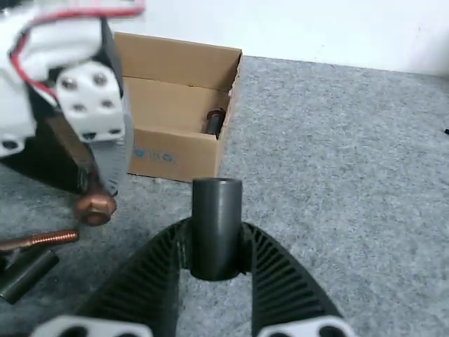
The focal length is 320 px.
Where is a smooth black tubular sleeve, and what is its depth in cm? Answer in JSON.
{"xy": [215, 220], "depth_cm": 11.8}
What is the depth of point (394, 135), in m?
0.328
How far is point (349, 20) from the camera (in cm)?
39.6
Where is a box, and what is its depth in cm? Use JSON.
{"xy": [177, 80], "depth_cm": 36.1}
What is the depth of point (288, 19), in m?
0.400
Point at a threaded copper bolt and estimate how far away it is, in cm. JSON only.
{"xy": [69, 235], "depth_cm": 21.6}
